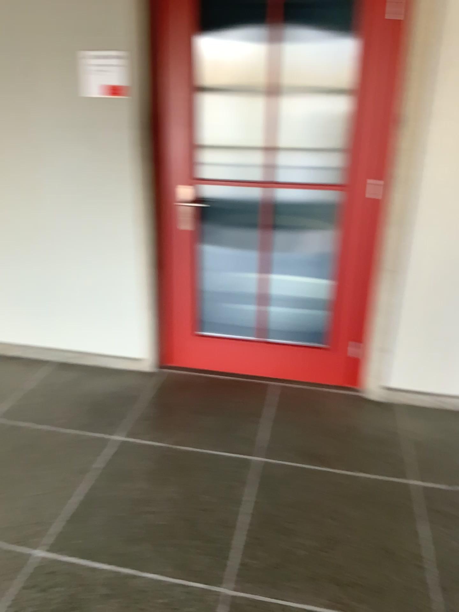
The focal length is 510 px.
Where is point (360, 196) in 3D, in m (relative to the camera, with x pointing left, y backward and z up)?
(-0.64, -2.54, 0.53)

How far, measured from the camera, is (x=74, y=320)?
3.09 metres

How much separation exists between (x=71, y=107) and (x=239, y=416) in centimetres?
180

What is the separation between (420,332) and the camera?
2.65 metres

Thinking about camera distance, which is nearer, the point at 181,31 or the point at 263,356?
the point at 181,31

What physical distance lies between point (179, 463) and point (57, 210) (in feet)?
5.08

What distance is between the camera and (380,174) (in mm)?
2486

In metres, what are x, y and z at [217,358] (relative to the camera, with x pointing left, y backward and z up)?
(0.08, -3.01, -0.32)

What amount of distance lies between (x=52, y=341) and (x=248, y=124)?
5.73ft

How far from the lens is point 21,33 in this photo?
8.41 ft

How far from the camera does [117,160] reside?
2689 mm

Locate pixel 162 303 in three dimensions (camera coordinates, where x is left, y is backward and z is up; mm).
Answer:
(392, -2969, 3)

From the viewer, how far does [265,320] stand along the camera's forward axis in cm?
368

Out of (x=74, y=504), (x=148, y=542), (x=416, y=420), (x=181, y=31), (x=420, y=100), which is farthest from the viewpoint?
(x=416, y=420)

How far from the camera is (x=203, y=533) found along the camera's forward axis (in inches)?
74.3

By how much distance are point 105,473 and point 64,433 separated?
38cm

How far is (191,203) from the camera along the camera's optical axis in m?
2.78

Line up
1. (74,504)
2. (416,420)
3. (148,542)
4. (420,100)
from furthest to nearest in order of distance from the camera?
(416,420) > (420,100) > (74,504) > (148,542)

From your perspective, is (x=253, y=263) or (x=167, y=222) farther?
(x=253, y=263)

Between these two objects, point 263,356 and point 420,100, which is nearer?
point 420,100

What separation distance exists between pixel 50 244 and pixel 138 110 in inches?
36.5

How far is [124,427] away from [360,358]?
1.32 metres

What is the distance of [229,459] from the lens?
2293 millimetres
